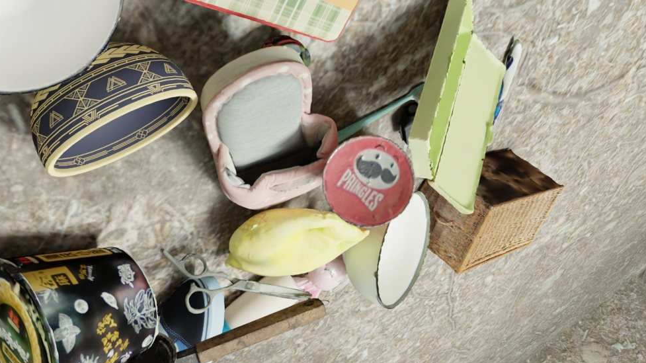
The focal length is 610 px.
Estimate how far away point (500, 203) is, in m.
0.811
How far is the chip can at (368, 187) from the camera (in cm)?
58.9
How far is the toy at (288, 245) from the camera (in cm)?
66.3
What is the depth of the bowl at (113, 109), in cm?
41.2
